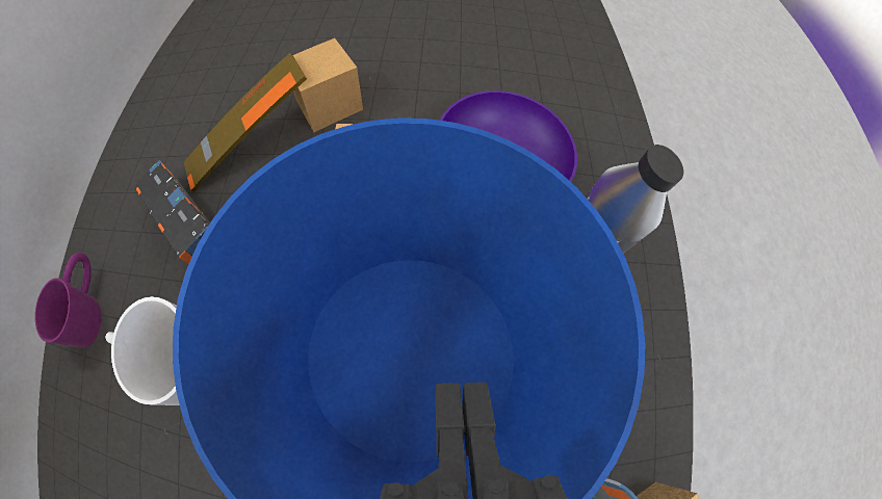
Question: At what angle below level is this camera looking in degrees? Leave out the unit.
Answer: 69

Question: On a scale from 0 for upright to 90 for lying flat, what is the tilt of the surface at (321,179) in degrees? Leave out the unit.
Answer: 9

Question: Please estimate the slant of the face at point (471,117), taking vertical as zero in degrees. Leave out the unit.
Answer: 46

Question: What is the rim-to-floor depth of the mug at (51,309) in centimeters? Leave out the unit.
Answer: 5.4

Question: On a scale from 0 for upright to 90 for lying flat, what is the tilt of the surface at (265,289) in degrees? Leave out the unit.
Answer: 11

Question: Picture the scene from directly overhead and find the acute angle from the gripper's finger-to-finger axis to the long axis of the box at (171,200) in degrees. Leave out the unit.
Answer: 42

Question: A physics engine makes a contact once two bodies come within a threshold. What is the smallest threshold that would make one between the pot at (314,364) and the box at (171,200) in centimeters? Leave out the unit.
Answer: 11.3

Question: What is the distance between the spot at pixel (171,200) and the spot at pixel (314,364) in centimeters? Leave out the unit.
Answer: 22.1

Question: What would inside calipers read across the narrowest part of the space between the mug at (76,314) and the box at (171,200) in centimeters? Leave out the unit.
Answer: 10.0

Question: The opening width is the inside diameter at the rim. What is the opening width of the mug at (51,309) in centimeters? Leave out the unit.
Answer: 6.5

